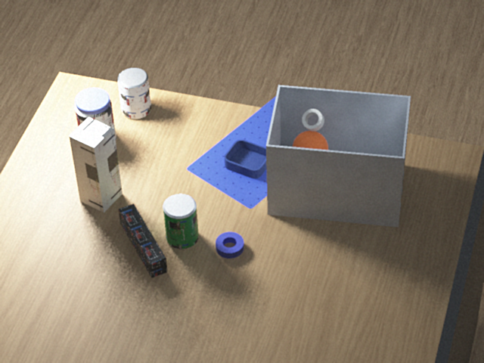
Prompt: How far apart, point to point, are the can @ 134,93 and the box @ 143,240, in centimeters? Roughly is fine. Write numbers in words.
Response: forty-five centimetres

Prompt: Could you estimate how far the box @ 143,240 is from the camera, in centimeters? Roughly is fine. Write numbers in words.
Response: two hundred ninety-one centimetres

Prompt: Could you estimate how far the spot at 363,220 is from the camera, in centimeters? Roughly is fine. Write numbers in words.
Response: two hundred ninety-eight centimetres

Prompt: Say the depth of the can @ 134,93. In centimeters, please. Roughly is fine. Write numbers in words.
Response: three hundred nineteen centimetres

